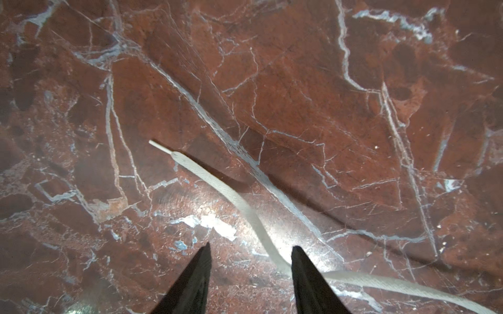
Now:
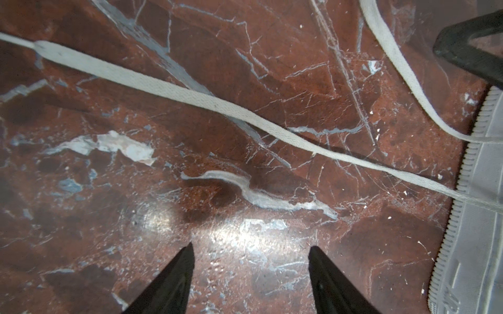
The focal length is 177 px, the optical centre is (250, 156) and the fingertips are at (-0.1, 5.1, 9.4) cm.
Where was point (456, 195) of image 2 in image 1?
out of view
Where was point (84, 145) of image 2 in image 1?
[192, 221]
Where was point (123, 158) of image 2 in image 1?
[215, 233]
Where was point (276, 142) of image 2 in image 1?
[334, 239]
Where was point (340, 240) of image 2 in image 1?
out of view
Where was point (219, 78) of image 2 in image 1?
[294, 185]
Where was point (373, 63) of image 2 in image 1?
[451, 182]
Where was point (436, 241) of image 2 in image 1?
out of view
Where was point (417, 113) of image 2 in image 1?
[499, 233]
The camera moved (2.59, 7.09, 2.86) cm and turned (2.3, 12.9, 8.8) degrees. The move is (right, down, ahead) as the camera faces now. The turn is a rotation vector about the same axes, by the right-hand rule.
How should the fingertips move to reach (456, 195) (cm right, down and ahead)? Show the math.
Same point in image 1: out of view, so can't triangulate
Depth by eye ≈ 15.7 cm
Right of the camera ≈ 18.4 cm
Down from the camera ≈ 3.3 cm
Offset = (right, down, depth) − fingertips = (18.4, 3.3, 15.7) − (-0.1, 5.1, 9.4) = (18.5, -1.8, 6.3) cm
Would closing now pinch that exact spot? no
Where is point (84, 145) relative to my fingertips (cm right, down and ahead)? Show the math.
Same point in image 1: (192, 221)
Lens distortion: small
Without the rotation = (192, 221) rotated by (-2.3, -12.9, -8.8) degrees = (155, 249)
Disparity in y = 249 − 145 = 104 px
Pixels from centre = 249 − 156 = 93 px
Depth = (focal length × move down − pixels from centre × move ahead) ÷ disparity = (177 × 7.09 − 93 × 2.86) ÷ 104 = (1254.93 − 265.98) ÷ 104 = 988.95 ÷ 104 = 9.5 cm
Right of the camera = (x − centre x) × depth ÷ focal length = (84 − 250) × 9.5 ÷ 177 = -8.9 cm
Down from the camera = (y − centre y) × depth ÷ focal length = (145 − 156) × 9.5 ÷ 177 = -0.6 cm
Offset = (right, down, depth) − fingertips = (-8.9, -0.6, 9.5) − (-0.1, 5.1, 9.4) = (-8.8, -5.7, 0.1) cm
Would closing now pinch that exact spot? no
